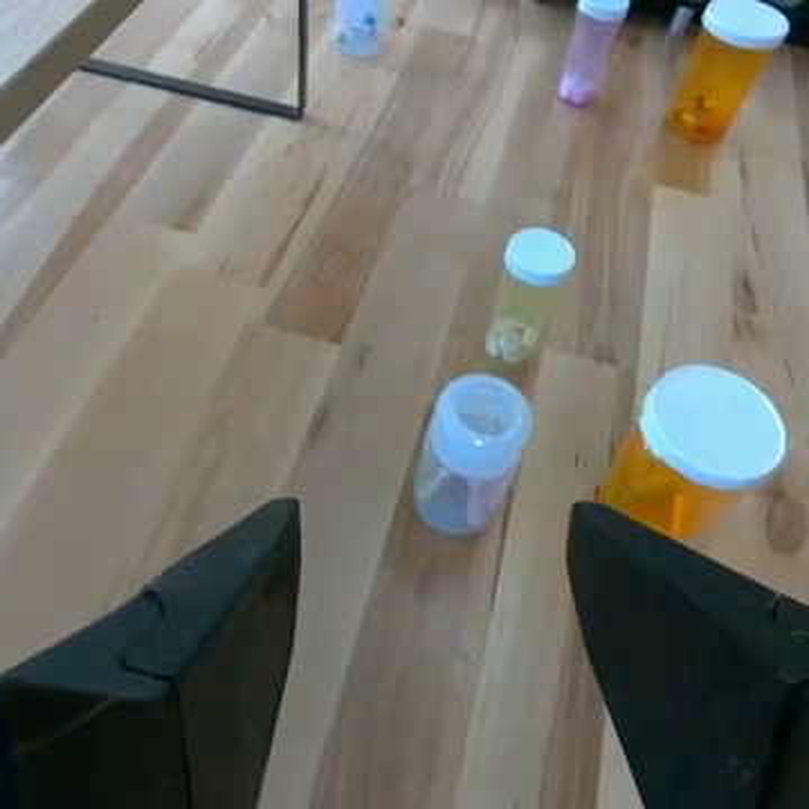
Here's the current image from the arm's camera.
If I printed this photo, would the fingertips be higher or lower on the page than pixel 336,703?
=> higher
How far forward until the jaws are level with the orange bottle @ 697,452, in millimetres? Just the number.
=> 114
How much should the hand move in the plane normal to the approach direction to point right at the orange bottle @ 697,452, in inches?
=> 3.5 to the right, then 1.4 down
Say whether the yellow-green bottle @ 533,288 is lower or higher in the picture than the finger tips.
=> higher
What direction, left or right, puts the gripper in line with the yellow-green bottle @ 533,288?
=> right
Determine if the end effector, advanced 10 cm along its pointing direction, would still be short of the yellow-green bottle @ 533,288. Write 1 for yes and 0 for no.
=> 1
